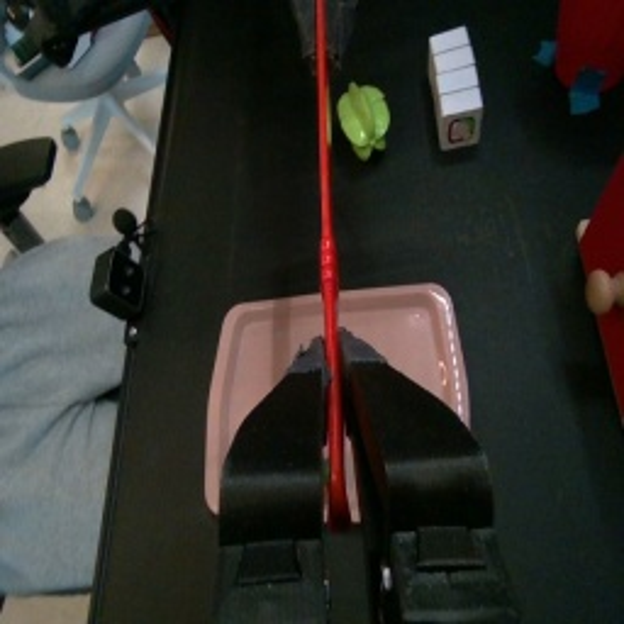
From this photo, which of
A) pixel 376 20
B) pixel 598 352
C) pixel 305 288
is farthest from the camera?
pixel 376 20

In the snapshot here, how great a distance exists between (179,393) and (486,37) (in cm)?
44.8

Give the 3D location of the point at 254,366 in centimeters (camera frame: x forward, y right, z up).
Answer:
(35.7, -5.5, -3.9)

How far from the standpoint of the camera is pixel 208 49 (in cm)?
55.2

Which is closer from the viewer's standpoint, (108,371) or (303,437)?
(303,437)

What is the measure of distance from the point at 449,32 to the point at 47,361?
0.557m

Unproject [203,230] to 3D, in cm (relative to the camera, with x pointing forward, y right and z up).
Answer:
(43.4, -12.5, 6.8)

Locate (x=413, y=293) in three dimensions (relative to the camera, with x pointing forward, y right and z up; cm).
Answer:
(33.7, 8.7, 1.1)

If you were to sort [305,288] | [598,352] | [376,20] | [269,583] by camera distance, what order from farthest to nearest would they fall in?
[376,20], [305,288], [598,352], [269,583]

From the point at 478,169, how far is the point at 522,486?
22.6 centimetres

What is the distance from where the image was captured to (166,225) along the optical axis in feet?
1.475

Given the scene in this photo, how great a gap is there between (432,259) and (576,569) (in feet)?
0.676

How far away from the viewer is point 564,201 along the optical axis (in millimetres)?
347

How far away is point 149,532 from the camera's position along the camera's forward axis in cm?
33.0

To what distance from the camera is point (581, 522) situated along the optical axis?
0.264 metres

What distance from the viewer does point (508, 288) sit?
0.332 m

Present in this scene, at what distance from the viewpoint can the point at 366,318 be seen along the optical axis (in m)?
0.348

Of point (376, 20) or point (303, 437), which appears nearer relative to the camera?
point (303, 437)

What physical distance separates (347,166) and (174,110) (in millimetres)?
264

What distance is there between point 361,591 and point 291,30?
20.09 inches

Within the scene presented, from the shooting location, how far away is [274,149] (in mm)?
452

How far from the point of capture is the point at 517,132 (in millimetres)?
383
